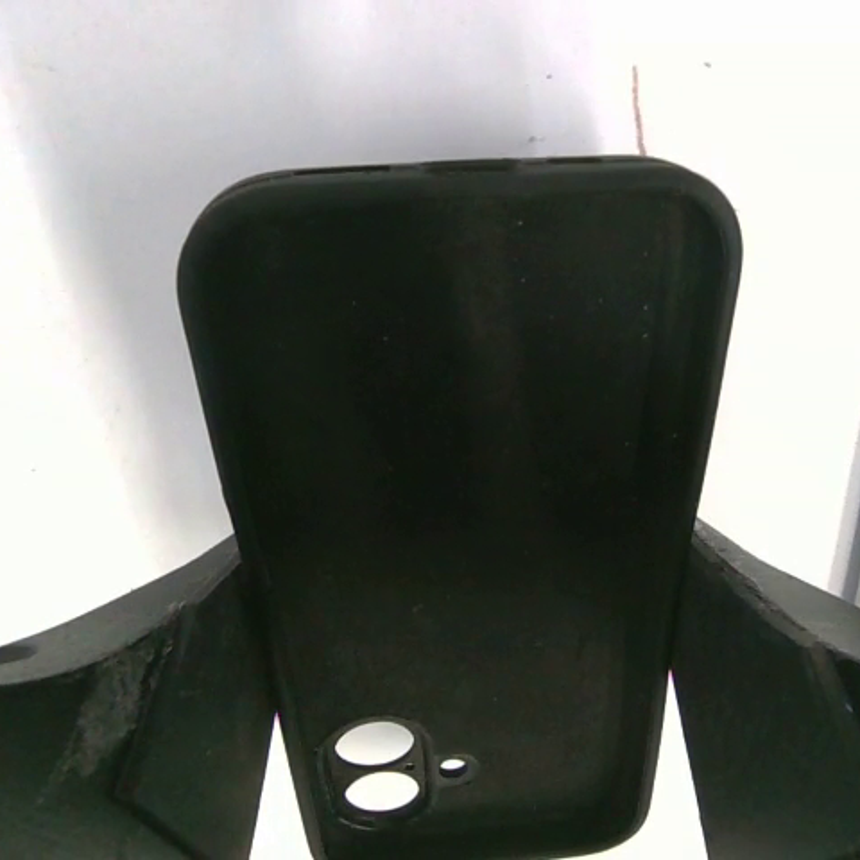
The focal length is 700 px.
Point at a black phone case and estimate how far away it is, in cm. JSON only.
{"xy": [459, 359], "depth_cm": 9.8}
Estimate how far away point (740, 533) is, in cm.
14.6
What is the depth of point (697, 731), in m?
0.116
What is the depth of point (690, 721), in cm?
12.1
